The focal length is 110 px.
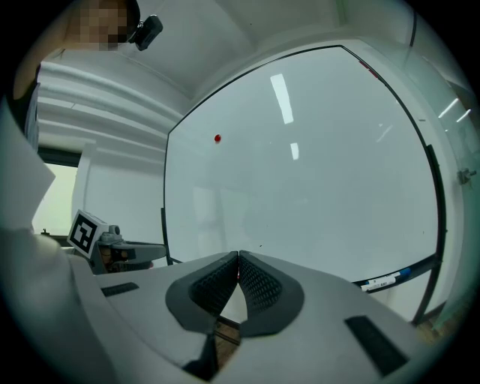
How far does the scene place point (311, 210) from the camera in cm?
25.0

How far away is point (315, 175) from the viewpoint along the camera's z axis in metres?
0.252

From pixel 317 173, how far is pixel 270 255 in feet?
0.827

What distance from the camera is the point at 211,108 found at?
1.643ft

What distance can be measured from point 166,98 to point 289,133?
6.539 feet

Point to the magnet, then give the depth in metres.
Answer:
[217, 137], 0.439 metres

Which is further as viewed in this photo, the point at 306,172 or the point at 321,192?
the point at 306,172

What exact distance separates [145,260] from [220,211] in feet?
0.885

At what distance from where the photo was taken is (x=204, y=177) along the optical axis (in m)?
0.455

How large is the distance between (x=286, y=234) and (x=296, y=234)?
0.91 inches

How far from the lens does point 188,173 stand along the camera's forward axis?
52.6cm

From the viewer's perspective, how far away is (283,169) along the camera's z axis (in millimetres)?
296

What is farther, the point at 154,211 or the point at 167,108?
the point at 154,211

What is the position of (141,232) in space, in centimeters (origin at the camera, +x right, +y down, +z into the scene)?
(-97.1, 38.9, 88.5)

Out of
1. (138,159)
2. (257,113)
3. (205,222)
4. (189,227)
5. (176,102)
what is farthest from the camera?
(176,102)

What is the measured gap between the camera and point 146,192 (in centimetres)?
101.9

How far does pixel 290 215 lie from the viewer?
275 mm

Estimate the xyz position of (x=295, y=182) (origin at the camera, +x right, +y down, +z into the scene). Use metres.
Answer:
(0.145, -0.029, 0.277)
